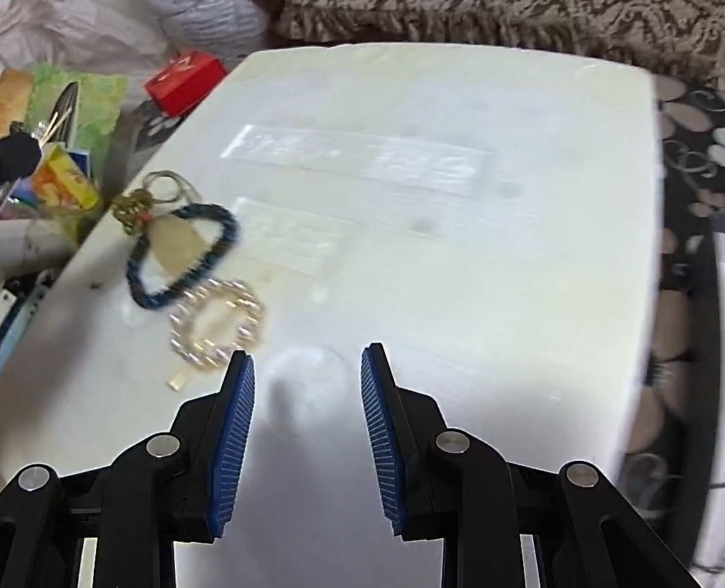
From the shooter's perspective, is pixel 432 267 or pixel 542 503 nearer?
pixel 542 503

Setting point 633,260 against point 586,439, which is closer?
point 586,439

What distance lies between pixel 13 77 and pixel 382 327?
1.780ft

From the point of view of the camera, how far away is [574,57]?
7.77 inches

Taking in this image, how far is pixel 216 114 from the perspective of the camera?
0.862ft

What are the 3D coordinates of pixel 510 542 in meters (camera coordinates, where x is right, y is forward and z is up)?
(0.023, 0.055, -0.037)

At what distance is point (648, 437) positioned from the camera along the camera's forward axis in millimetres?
183

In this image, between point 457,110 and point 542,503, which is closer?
point 542,503

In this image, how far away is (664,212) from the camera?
0.787 ft

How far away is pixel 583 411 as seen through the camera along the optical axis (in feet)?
0.388

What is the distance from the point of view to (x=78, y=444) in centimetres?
15.5

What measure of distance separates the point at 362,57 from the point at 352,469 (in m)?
0.237

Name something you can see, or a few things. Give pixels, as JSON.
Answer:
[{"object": "pearl ring bracelet", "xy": [217, 315]}]

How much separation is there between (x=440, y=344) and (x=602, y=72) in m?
0.175

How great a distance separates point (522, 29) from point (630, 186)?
0.611 meters

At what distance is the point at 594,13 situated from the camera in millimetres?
532

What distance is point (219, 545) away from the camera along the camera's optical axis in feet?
0.401

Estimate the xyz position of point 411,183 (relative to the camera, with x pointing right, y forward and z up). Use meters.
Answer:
(0.021, 0.180, 0.046)
